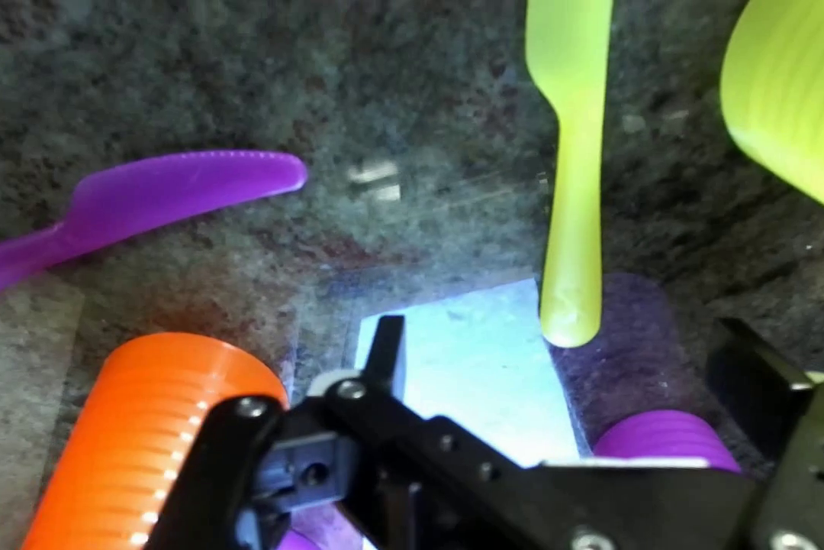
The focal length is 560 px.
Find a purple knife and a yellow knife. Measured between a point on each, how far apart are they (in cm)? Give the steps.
Purple knife: at (171, 191), depth: about 17.8 cm
Yellow knife: at (578, 172), depth: about 17.6 cm
Gap in the image plane: about 12.9 cm
Depth gap = 17.8 - 17.6 = 0.2 cm
Straight-line distance = sqrt(gap in the image plane^2 + depth gap^2) = sqrt(12.9^2 + 0.2^2) = 12.9 cm
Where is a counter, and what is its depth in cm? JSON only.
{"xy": [413, 100], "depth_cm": 16.5}
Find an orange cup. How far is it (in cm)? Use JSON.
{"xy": [152, 428], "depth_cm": 18.9}
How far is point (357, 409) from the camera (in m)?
0.108
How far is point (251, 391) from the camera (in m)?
0.219
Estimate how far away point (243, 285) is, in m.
0.204
